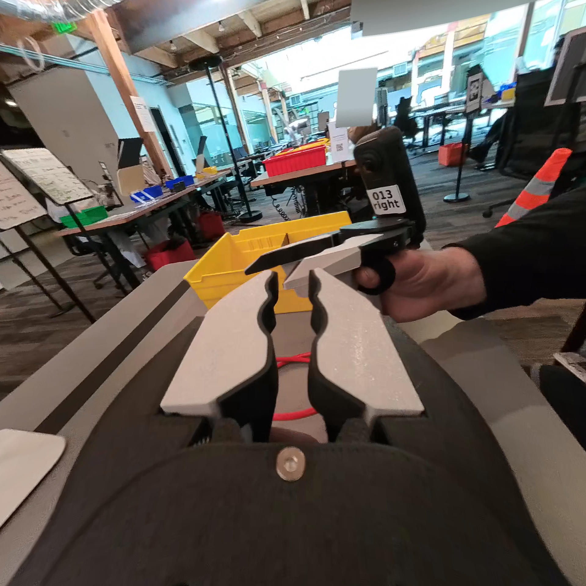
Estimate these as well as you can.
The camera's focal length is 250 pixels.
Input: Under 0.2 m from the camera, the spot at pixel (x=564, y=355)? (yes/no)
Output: no
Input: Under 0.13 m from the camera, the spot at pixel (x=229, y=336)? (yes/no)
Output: yes
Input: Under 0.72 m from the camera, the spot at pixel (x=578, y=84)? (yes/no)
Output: no
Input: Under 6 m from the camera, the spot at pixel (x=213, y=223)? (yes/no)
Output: yes
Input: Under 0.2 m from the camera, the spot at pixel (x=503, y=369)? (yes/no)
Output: no
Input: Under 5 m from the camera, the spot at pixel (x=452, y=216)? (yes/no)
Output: yes
